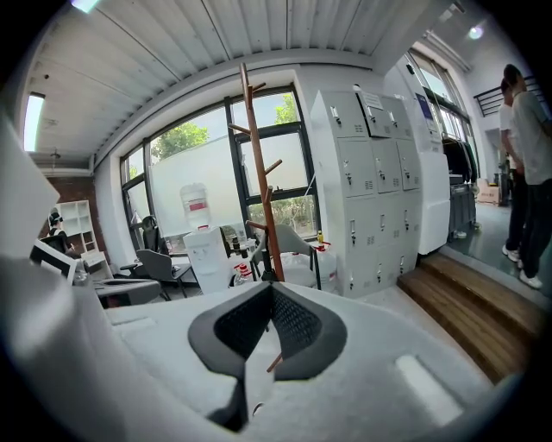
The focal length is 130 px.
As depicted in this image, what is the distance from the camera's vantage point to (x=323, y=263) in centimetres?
114.3

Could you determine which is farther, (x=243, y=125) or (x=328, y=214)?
(x=243, y=125)

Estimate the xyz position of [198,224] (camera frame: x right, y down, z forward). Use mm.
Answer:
(-709, 44, 1163)

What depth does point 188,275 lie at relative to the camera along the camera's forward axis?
159.0 cm

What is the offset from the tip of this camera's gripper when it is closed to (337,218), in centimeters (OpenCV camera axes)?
(54.4, -5.8, 91.1)

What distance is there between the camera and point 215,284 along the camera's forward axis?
47.32 inches

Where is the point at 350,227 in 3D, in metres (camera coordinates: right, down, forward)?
(0.588, 0.061, 0.903)

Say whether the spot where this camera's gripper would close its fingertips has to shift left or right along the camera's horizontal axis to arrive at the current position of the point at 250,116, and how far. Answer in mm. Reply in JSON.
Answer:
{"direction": "left", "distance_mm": 80}

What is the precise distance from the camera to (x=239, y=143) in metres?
1.52

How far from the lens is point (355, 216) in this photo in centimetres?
88.6

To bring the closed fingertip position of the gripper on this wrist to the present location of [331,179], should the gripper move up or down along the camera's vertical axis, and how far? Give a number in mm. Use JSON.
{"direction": "up", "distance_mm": 383}

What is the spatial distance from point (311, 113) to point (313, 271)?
1.49 meters

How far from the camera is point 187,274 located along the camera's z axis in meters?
1.59

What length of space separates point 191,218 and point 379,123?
1.83 metres

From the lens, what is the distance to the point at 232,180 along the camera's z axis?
1622mm

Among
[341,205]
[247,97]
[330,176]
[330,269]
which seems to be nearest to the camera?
[247,97]

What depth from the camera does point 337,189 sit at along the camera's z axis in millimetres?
933

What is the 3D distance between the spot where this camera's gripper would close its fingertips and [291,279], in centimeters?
90.2

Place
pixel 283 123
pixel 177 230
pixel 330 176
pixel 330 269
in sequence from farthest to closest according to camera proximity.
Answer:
1. pixel 177 230
2. pixel 283 123
3. pixel 330 269
4. pixel 330 176

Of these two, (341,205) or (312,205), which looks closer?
(341,205)

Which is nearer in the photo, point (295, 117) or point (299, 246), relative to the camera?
point (299, 246)

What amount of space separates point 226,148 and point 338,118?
1.37 meters

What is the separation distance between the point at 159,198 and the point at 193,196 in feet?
4.40

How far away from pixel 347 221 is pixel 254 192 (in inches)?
45.32

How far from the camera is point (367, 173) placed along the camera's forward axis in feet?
2.70

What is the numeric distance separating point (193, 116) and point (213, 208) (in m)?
1.47

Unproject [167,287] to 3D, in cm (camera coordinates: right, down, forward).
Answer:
(-164.9, 107.9, 159.6)
